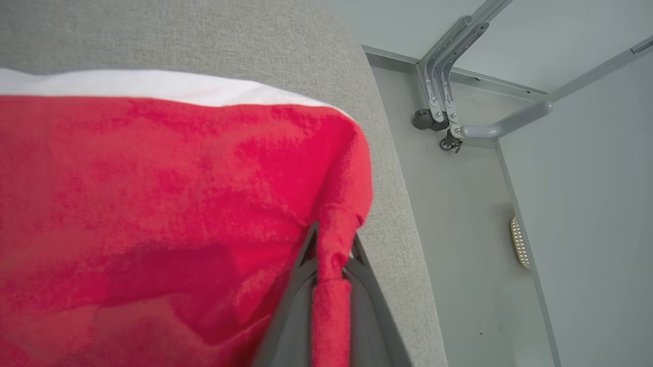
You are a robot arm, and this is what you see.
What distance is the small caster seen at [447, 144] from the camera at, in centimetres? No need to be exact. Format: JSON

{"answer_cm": 77}

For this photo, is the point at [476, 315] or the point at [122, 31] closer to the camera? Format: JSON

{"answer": "point at [122, 31]"}

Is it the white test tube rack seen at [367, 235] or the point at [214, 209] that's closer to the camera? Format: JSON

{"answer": null}

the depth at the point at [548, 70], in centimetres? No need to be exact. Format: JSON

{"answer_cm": 89}

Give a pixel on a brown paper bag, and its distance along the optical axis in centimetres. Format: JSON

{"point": null, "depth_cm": null}

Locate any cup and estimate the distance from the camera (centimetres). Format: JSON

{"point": null, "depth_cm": null}

